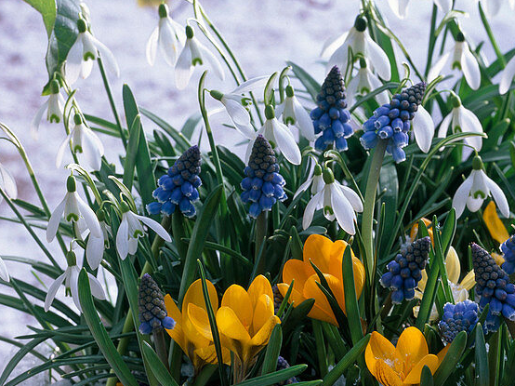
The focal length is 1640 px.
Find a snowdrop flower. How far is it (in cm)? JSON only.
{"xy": [79, 222], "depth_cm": 60.1}
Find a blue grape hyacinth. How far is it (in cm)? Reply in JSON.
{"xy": [495, 290], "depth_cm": 58.9}
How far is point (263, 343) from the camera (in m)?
0.615
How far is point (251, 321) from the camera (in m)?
0.617
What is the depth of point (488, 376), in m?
0.623
